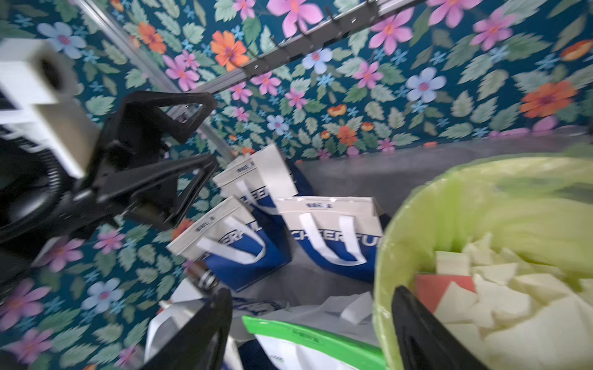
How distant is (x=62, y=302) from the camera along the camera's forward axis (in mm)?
582

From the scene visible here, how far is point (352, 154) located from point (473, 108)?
1.183ft

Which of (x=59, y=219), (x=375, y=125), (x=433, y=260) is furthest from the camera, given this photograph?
(x=375, y=125)

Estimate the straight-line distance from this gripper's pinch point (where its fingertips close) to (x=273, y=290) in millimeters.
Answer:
545

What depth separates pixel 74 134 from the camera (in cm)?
16.8

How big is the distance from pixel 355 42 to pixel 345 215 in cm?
40.6

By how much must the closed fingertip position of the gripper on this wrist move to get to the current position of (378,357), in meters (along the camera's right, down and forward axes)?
(0.069, 0.110, 0.105)

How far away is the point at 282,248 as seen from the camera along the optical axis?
605 mm

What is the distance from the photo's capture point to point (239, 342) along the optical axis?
0.309m

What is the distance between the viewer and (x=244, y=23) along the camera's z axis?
54.2cm

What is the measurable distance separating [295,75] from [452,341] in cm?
65.4

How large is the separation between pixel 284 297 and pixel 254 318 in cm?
29.8

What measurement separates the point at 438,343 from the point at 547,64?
0.631m

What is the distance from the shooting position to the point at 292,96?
676 mm

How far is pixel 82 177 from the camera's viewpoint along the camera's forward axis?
165 mm

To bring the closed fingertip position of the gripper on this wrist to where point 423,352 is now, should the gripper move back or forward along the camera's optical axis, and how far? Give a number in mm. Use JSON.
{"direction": "back", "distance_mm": 22}

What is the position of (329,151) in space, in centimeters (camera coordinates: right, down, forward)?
(9.0, -10.3, 80.5)

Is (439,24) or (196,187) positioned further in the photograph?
(439,24)

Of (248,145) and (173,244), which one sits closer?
(173,244)

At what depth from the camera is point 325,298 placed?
502mm

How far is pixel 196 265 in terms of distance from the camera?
2.487ft

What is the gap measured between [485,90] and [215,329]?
66.6 cm

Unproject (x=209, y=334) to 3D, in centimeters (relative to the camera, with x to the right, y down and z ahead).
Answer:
(-4.0, 6.0, 8.6)

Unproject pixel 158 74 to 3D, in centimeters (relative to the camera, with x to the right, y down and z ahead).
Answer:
(-54.4, -36.4, 76.3)

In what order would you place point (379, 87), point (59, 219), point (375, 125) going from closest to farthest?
point (59, 219) → point (379, 87) → point (375, 125)

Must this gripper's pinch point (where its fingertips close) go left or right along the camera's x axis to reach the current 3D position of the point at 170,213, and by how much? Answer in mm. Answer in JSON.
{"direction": "left", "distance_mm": 116}

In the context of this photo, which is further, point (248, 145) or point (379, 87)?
point (248, 145)
